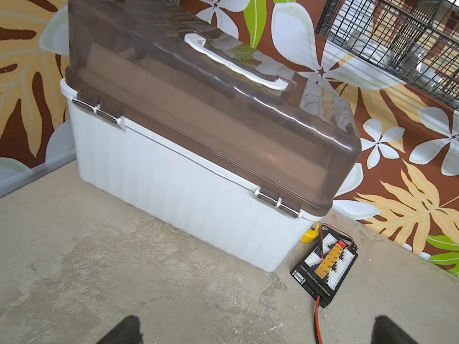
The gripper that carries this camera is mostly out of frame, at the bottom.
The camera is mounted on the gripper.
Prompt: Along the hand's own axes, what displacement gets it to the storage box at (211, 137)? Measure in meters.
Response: It's 0.044 meters left, 0.022 meters up and 0.192 meters forward in the gripper's frame.

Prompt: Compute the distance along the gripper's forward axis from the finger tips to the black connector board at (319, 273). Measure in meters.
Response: About 0.223 meters, forward only.

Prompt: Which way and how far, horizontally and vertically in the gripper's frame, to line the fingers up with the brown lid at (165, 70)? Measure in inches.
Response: The sideways and vertical offset from the gripper's axis to the brown lid at (165, 70) is 3.3 inches left and 3.2 inches up.

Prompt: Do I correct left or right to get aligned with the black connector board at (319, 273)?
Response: right

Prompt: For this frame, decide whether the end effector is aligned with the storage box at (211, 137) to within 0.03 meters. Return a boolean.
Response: false

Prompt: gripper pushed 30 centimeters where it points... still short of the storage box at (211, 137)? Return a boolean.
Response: false

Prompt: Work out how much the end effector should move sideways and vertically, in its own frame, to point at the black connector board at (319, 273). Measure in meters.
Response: You'd move 0.102 meters right and 0.185 meters down.

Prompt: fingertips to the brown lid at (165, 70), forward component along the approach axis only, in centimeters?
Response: Approx. 19.9 centimeters.

